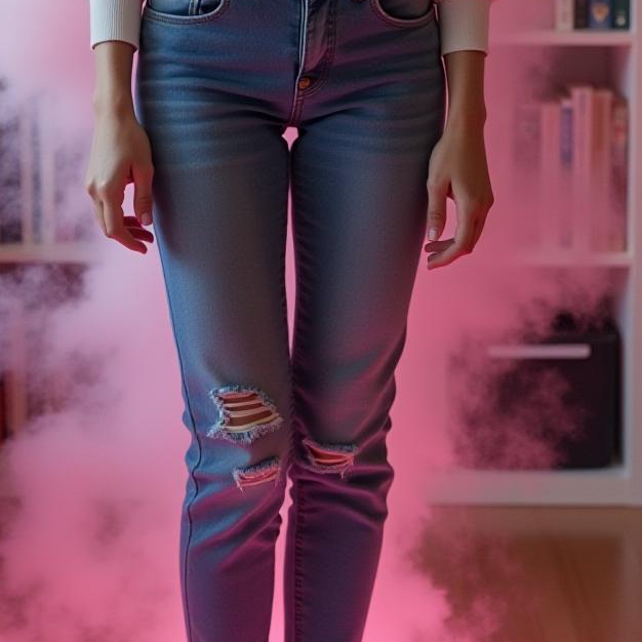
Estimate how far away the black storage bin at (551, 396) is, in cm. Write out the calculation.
Opposite edges: (562, 311), (562, 471)
Real span ≈ 23.9 cm
Span in the image = 471 - 311 = 160 px
Focal length ≈ 1780 px
Distance = focal length · real span / span in the image = 1780 · 23.9 / 160 = 265.9 cm
